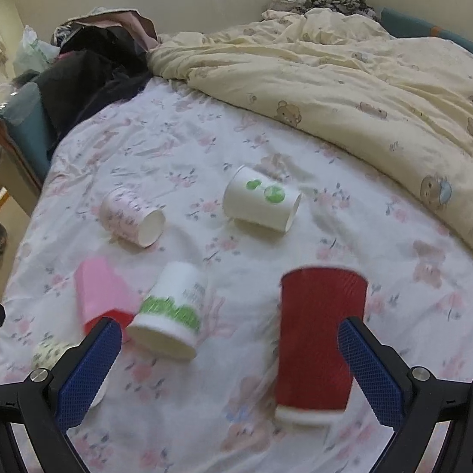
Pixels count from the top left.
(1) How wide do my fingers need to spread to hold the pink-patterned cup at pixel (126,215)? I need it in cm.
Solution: 5.6 cm.
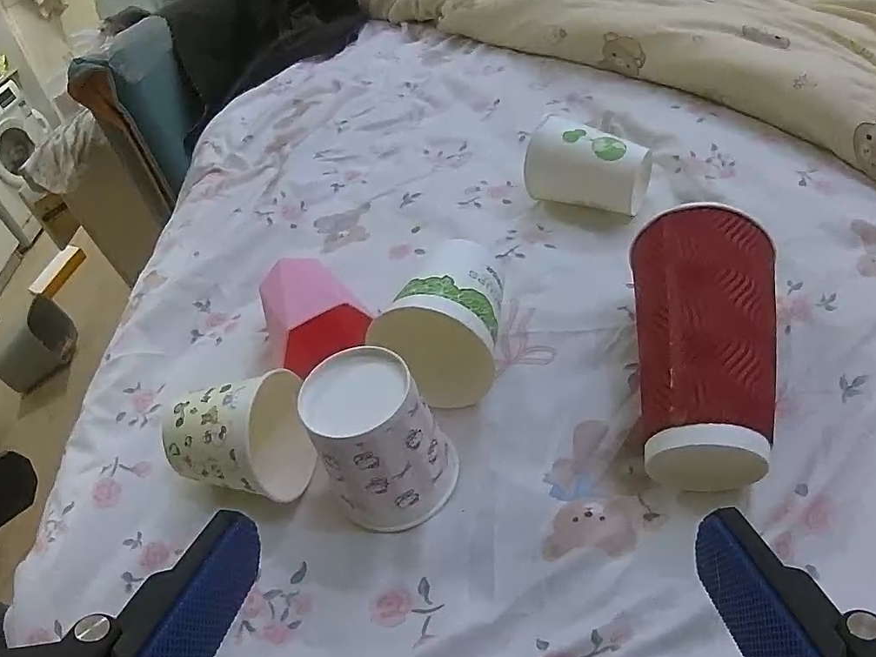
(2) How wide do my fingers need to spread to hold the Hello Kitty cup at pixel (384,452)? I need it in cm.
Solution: 5.4 cm.
